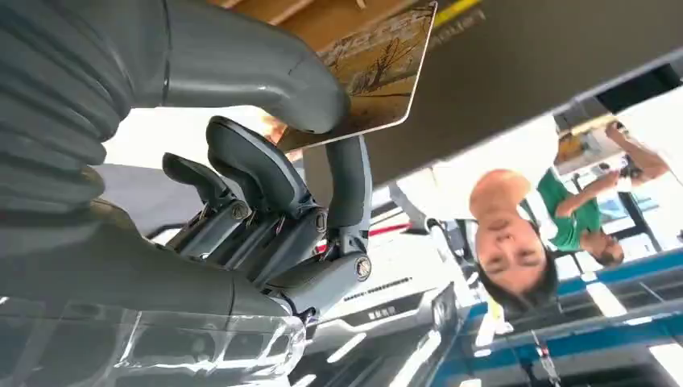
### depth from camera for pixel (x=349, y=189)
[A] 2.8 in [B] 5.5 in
[B] 5.5 in

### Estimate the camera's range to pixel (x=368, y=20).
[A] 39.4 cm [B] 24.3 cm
[B] 24.3 cm

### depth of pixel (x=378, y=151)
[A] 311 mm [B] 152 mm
[A] 311 mm

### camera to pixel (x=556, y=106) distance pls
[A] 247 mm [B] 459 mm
[A] 247 mm

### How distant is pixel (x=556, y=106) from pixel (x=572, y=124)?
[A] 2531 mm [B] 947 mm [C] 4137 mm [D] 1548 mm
[A] 2531 mm

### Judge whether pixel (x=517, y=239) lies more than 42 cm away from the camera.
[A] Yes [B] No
[A] Yes

